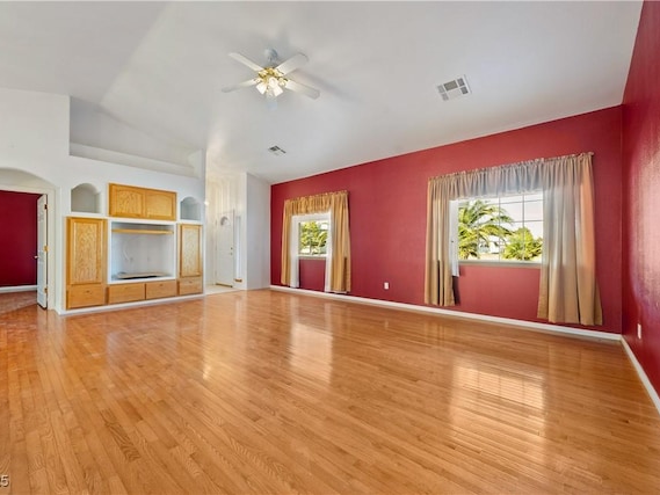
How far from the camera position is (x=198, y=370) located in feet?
8.76

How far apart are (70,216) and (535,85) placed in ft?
22.3

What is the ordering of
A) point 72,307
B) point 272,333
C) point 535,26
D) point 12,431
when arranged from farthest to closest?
point 72,307 > point 272,333 > point 535,26 > point 12,431

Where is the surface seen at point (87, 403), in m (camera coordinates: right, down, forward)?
(-1.70, 1.09, 2.04)

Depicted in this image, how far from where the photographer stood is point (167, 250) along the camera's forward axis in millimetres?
6211

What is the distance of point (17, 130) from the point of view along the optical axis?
4324 mm

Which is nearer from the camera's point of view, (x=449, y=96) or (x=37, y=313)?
(x=449, y=96)

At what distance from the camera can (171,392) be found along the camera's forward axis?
225 centimetres

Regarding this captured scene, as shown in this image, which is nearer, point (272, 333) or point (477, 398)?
point (477, 398)

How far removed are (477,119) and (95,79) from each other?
5.57 metres

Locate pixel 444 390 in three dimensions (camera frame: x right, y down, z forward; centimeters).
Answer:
(88, 111, 243)

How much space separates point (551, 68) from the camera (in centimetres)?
334

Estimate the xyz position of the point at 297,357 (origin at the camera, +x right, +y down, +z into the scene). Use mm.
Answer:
(-339, 1107, 3058)

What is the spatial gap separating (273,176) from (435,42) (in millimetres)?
5072

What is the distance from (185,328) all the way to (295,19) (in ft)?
12.7

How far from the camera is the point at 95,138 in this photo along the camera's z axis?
215 inches

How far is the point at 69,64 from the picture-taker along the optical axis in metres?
3.93

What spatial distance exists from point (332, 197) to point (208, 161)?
3.21 metres

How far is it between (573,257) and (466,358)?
80.3 inches

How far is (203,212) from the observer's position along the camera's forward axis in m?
6.58

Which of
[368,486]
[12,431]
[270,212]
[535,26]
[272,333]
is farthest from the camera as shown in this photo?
[270,212]

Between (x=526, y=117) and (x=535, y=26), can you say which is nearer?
(x=535, y=26)

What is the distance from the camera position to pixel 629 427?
200 cm
